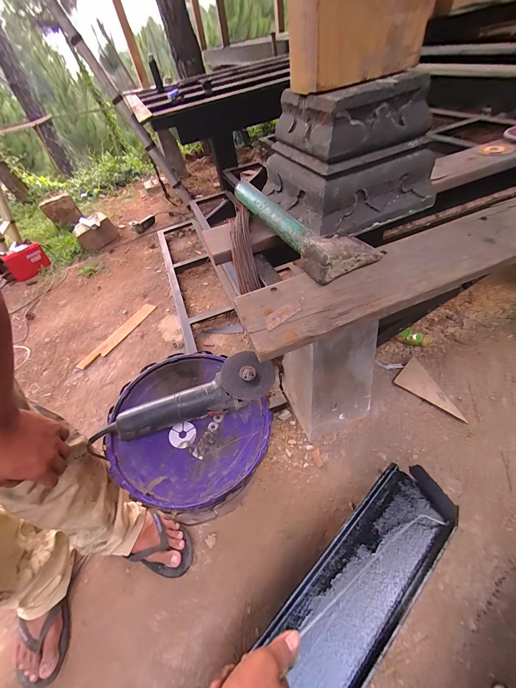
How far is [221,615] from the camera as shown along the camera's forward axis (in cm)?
62.3

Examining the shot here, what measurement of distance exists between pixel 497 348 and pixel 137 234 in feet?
7.336

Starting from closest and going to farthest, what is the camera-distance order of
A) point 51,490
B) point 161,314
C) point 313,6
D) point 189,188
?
point 313,6 < point 51,490 < point 161,314 < point 189,188

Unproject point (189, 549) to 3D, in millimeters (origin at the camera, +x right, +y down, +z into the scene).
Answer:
(-169, 507, 686)

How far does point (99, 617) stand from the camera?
66.1 cm

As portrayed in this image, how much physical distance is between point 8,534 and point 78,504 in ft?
0.449

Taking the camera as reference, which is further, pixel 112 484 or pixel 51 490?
pixel 112 484

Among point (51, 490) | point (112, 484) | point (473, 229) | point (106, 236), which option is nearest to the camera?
point (473, 229)

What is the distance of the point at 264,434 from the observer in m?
0.521

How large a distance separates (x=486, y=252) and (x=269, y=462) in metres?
0.714

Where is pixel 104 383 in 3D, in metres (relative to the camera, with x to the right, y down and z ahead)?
(-0.636, 0.163, 1.157)

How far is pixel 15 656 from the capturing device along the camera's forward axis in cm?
60.3

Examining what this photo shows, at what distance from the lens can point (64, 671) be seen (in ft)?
1.989

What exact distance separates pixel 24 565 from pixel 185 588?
34.9cm

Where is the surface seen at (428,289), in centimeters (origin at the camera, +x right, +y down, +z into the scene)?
(20.4, -6.6, 33.4)

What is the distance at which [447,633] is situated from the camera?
57.4 centimetres

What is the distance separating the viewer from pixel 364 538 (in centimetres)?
57.4

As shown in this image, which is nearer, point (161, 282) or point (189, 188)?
point (161, 282)

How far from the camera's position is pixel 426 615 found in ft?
1.939

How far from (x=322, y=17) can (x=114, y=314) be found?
144.8cm

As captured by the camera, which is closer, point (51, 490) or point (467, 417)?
point (51, 490)

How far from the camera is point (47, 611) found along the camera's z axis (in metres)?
0.608

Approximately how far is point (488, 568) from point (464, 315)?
0.908 m
